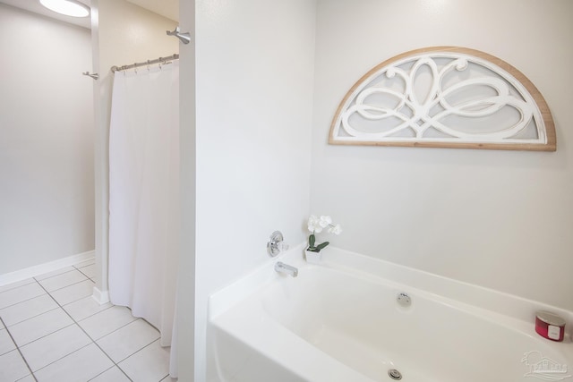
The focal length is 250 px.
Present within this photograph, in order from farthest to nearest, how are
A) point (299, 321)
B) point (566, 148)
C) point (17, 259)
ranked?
point (17, 259), point (299, 321), point (566, 148)

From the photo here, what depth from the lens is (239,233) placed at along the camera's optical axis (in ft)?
4.41

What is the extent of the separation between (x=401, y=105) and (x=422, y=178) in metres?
0.46

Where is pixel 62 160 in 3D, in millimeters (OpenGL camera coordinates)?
(-2343, 318, -2643)

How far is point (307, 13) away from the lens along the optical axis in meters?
1.70

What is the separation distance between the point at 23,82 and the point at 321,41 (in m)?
2.72

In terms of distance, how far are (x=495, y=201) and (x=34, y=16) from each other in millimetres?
3937

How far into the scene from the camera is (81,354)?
162 cm

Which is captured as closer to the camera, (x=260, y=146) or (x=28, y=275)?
(x=260, y=146)

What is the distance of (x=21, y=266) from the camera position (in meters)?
2.46

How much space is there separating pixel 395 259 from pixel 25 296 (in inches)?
120

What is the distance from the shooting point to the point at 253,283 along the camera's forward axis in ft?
4.75

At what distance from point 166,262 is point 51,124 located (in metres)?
2.14

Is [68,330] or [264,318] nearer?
[264,318]

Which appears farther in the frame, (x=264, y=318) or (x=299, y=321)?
(x=299, y=321)

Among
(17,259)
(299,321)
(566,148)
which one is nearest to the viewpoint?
(566,148)

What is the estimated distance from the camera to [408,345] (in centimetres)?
151

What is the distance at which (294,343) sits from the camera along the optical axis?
108 cm

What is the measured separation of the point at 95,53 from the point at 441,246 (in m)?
2.78

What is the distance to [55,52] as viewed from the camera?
248cm

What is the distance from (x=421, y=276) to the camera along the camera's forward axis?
1.55 m

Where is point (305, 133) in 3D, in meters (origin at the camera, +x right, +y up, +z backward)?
(0.14, 0.42, -1.83)

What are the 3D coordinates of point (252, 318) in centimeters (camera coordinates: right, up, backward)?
(-17, -63, -125)
